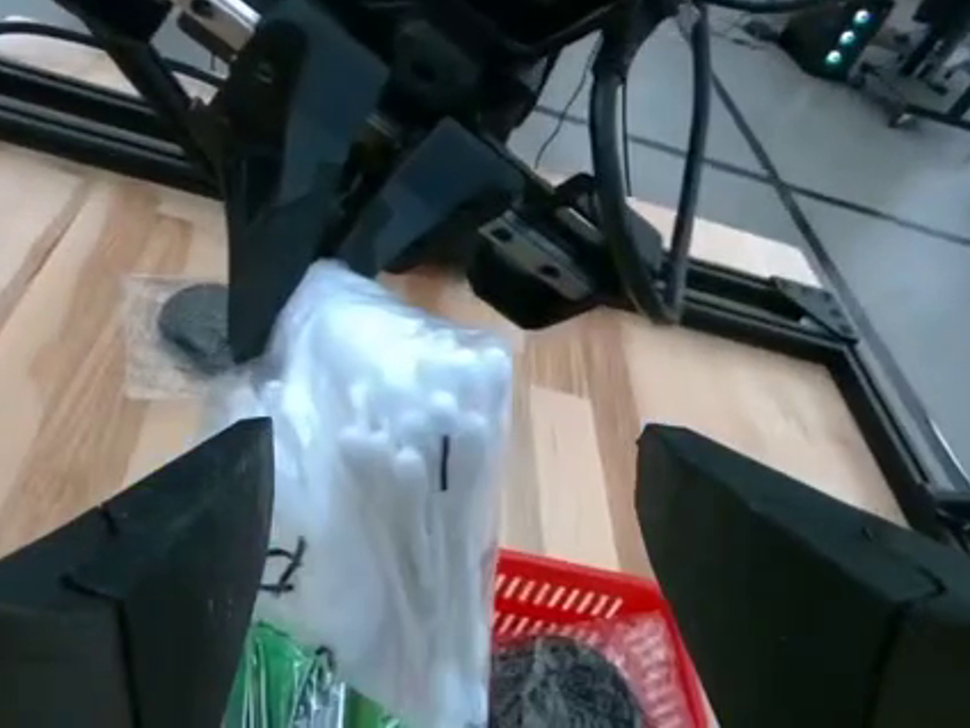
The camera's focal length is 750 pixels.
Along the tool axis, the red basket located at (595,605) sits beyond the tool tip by seven inches.
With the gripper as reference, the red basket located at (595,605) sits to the right.
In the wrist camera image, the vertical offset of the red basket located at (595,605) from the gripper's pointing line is seven inches down.
